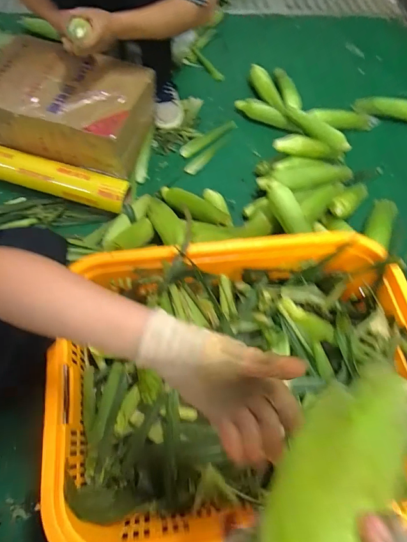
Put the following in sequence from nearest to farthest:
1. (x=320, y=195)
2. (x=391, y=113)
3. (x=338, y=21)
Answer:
(x=320, y=195), (x=391, y=113), (x=338, y=21)

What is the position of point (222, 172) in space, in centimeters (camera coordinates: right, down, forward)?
(5.9, -31.3, 110.8)

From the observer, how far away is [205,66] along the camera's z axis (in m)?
1.292

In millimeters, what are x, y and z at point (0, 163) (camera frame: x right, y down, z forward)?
(-555, -296, 913)

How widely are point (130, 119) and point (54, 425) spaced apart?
737 mm

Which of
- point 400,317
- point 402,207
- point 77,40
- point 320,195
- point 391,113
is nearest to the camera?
point 400,317

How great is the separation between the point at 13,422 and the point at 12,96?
76.4 cm

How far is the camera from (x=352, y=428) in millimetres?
256

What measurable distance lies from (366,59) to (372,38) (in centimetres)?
7.9

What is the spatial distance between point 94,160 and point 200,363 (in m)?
0.750

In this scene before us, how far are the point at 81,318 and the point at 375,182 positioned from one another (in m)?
1.098

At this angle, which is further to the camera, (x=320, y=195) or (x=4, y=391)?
(x=320, y=195)

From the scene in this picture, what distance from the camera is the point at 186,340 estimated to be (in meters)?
0.344

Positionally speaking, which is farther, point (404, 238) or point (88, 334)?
point (404, 238)

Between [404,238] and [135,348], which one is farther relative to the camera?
[404,238]

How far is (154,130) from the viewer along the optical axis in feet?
3.721

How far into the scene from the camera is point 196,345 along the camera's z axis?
340mm

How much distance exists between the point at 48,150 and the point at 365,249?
2.676 feet

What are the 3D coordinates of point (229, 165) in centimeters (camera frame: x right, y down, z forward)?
(8.0, -33.8, 111.6)

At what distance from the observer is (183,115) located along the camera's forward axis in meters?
1.143

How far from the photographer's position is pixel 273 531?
18.8cm

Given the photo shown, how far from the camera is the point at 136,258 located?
608 mm

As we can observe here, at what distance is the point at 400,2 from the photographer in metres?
1.614
